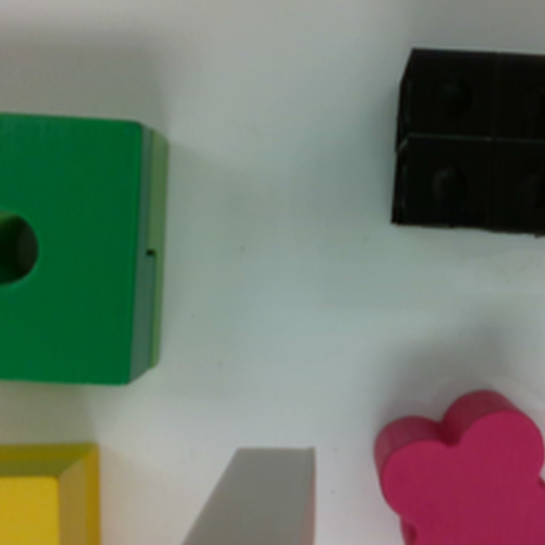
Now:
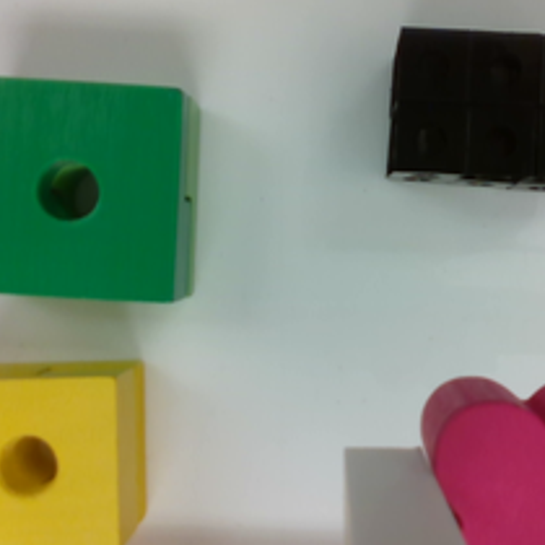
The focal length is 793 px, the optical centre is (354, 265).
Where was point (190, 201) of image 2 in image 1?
[154, 254]
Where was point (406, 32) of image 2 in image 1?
[417, 54]
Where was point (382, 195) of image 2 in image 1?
[386, 244]
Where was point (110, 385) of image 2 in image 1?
[51, 486]
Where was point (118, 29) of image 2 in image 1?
[68, 46]
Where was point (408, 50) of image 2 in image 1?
[420, 77]
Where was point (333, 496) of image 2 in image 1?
out of view
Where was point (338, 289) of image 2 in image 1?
[333, 356]
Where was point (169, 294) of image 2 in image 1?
[125, 374]
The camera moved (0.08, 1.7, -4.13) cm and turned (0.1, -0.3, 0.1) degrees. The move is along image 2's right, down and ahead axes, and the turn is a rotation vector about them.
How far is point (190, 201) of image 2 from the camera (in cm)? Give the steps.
In image 1: (154, 254)
Lens distortion: small
With the camera's turn undone = (154, 254) rotated by (-0.1, 0.3, -0.1) degrees = (158, 256)
Shift in y = 256 − 201 = 55 px
Pixels from centre = 256 − 265 = -9 px
Depth = (focal length × move down − pixels from centre × move ahead) ÷ shift = (793 × 1.7 − (-9) × (-4.13)) ÷ 55 = (1348.1 − 37.17) ÷ 55 = 1310.93 ÷ 55 = 23.8 cm
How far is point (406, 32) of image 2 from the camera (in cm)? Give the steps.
In image 1: (417, 54)
Lens distortion: small
With the camera's turn undone = (417, 54) rotated by (-0.1, 0.3, -0.1) degrees = (421, 55)
Shift in y = 55 − 32 = 23 px
Pixels from centre = 55 − 265 = -210 px
Depth = (focal length × move down − pixels from centre × move ahead) ÷ shift = (793 × 1.7 − (-210) × (-4.13)) ÷ 23 = (1348.1 − 867.3) ÷ 23 = 480.8 ÷ 23 = 20.9 cm
